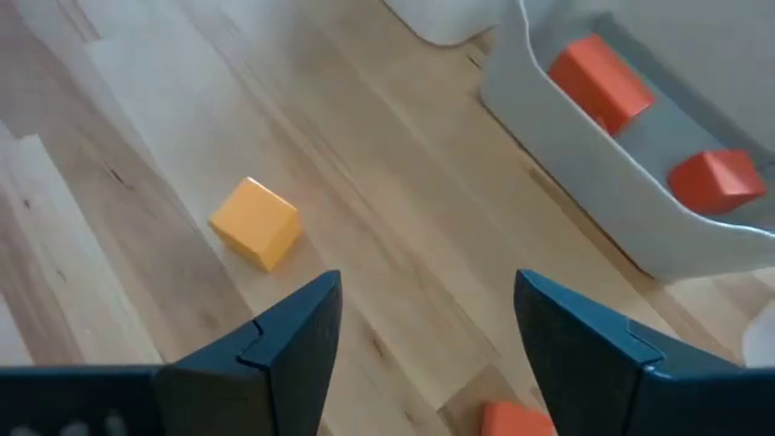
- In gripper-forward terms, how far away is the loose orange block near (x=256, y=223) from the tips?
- ~8cm
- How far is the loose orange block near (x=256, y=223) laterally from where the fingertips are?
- left: 8cm
